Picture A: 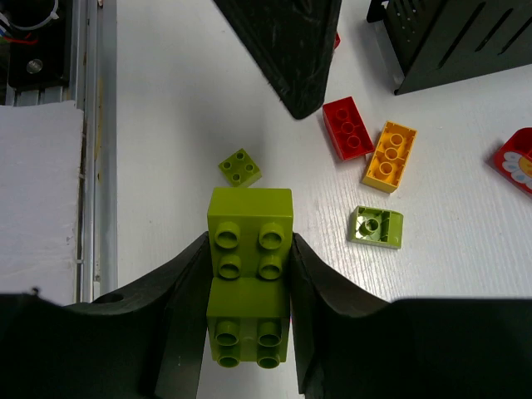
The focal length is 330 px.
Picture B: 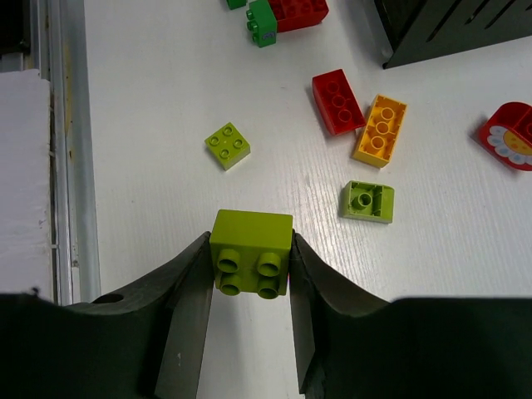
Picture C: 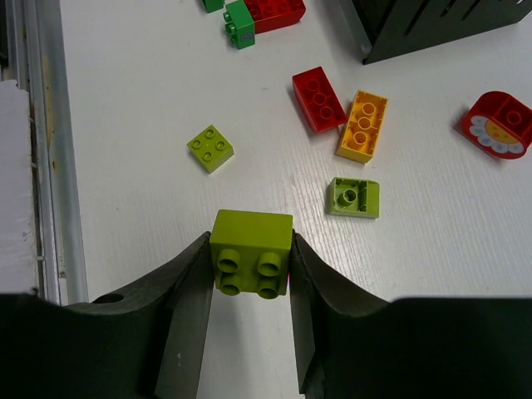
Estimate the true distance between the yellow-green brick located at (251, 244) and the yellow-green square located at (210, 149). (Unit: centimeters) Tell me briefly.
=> Somewhere around 20.0 cm.
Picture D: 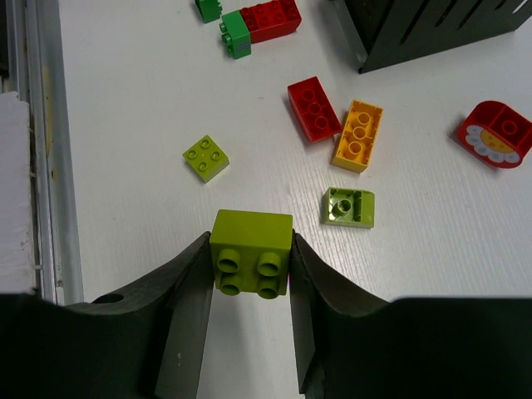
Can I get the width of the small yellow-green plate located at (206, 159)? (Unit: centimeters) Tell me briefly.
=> 3.2 cm or so.
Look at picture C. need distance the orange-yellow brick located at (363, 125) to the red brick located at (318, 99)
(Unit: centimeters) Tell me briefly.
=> Estimated: 5.2 cm.
